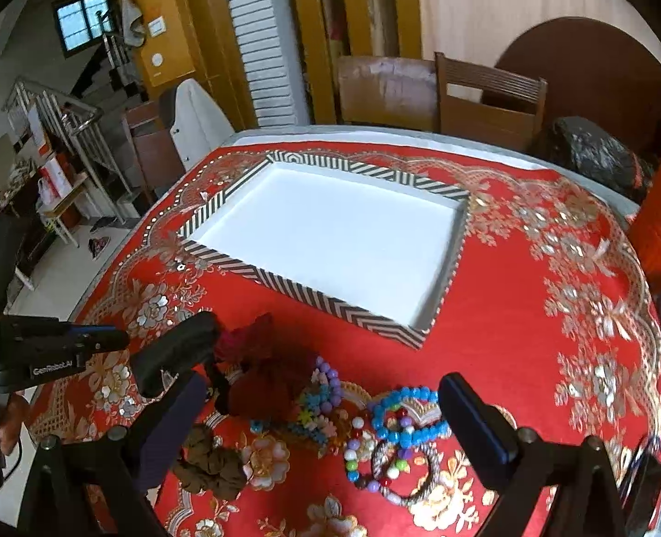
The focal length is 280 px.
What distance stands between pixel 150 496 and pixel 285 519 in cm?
13.4

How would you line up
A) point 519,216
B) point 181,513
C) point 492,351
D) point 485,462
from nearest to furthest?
point 485,462 → point 181,513 → point 492,351 → point 519,216

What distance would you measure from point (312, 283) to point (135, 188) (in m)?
2.411

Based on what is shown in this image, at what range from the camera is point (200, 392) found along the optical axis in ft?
0.304

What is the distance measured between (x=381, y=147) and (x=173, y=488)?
23.79 inches

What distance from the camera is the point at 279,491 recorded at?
170 mm

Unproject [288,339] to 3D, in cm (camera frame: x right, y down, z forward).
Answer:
(-4.0, 6.8, 26.3)

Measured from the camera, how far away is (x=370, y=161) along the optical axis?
1.560ft

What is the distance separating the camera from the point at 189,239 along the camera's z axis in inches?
12.80

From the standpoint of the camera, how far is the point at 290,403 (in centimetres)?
19.2

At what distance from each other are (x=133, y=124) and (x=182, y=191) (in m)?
0.786

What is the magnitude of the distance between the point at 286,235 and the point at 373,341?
0.179m

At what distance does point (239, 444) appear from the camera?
0.198 m

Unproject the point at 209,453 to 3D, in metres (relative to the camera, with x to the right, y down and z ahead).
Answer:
(-0.100, 0.151, 0.181)

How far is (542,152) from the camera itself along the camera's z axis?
0.672 meters

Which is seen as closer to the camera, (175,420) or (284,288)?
(175,420)

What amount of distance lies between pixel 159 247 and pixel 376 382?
0.369m

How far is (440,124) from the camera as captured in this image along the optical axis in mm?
797

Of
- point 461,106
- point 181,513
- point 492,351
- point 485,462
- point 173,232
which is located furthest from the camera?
point 461,106

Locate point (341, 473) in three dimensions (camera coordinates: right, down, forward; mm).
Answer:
(11, 159, 178)

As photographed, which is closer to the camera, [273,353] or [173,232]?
[273,353]

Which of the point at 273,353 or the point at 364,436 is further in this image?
the point at 273,353

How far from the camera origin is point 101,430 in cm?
19.7
